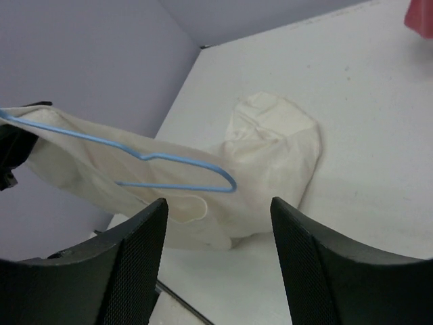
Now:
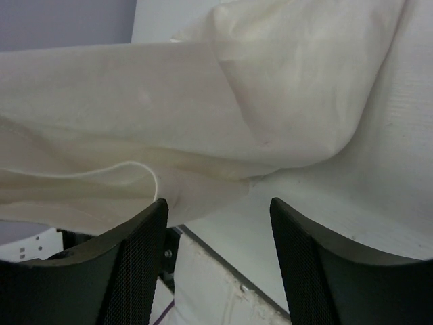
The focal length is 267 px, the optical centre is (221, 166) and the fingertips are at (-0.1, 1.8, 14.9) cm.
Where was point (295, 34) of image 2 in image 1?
[267, 163]
